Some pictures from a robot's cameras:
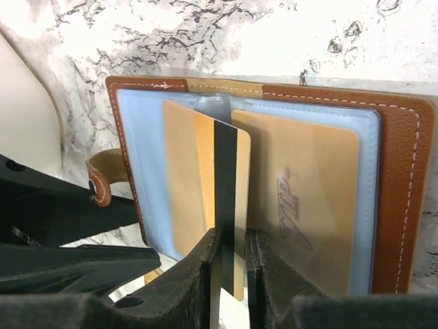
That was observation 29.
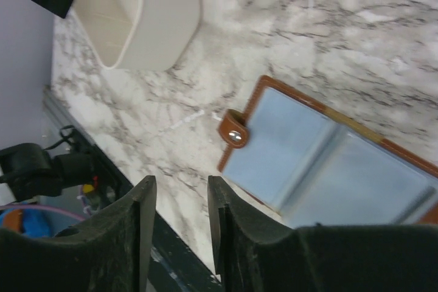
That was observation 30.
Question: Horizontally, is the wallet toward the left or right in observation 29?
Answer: right

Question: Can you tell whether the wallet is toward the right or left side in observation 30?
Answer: right

